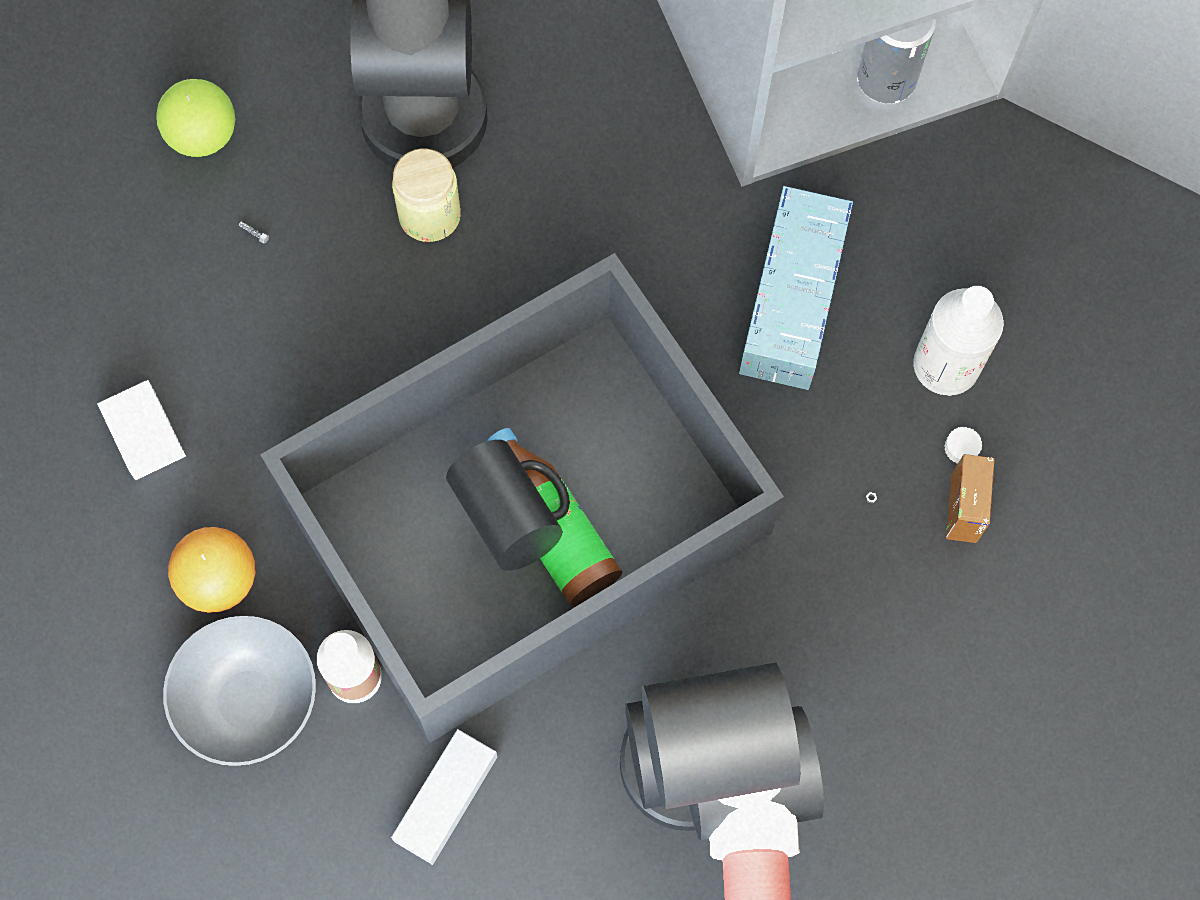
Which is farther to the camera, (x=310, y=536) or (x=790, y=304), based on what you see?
(x=790, y=304)

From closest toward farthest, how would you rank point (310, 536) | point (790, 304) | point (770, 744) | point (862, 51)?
point (770, 744), point (310, 536), point (790, 304), point (862, 51)

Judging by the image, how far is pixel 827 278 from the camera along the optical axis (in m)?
1.923

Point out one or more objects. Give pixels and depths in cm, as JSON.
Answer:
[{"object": "bottle", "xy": [349, 666], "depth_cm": 174.4}, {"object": "box", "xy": [796, 288], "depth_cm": 191.8}]

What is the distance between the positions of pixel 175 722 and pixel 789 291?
741 millimetres

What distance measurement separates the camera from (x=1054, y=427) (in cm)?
193.8

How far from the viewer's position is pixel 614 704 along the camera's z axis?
1837mm

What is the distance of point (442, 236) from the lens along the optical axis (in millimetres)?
1990

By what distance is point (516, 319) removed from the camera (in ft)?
6.041

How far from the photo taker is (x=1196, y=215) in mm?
2020

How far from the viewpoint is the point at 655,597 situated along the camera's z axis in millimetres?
1841

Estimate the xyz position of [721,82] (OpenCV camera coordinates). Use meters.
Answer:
(0.127, -0.383, 1.959)

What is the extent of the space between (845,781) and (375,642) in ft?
1.552

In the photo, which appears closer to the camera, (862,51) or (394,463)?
(394,463)

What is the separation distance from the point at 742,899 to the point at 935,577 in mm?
459

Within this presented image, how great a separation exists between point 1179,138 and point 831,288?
0.403 metres

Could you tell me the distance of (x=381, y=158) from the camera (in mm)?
2021

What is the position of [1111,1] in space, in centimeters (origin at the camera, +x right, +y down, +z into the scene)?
(49.8, -43.6, 182.9)
